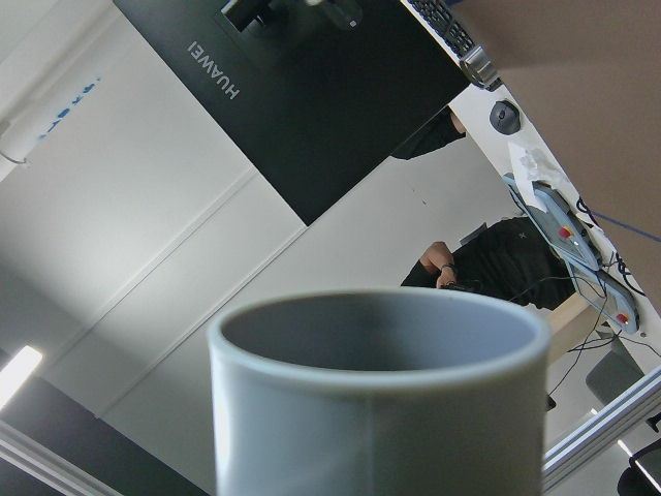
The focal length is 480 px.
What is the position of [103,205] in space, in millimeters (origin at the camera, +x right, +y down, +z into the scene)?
(-1274, -230, 2667)

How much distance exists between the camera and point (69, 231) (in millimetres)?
2695

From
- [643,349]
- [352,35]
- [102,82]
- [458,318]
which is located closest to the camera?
[458,318]

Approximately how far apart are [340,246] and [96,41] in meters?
1.590

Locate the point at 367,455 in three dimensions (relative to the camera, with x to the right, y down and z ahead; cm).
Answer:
(0.7, 4.0, 9.2)

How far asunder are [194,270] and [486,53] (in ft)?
7.869

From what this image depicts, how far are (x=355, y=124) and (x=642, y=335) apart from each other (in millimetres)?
1245

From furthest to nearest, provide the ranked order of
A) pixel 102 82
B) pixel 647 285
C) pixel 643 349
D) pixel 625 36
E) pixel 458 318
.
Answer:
pixel 102 82, pixel 643 349, pixel 647 285, pixel 625 36, pixel 458 318

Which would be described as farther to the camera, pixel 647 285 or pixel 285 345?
pixel 647 285

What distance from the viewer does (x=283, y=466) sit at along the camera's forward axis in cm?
9.7

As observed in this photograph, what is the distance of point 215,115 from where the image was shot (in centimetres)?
72.0

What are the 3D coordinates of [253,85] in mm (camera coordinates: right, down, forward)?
(-117, -240, 713)

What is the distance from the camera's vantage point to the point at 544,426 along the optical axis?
11.0cm

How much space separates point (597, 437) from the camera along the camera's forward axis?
0.895 meters

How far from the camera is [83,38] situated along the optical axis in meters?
2.118

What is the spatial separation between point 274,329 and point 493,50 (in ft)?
2.016

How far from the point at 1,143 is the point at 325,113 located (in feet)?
7.199

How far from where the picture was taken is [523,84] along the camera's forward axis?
2.082ft

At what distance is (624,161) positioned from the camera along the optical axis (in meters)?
0.568

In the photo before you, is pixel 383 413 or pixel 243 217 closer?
pixel 383 413

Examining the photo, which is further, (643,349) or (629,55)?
(643,349)

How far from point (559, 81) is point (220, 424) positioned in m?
0.579

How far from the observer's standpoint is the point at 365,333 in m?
0.158
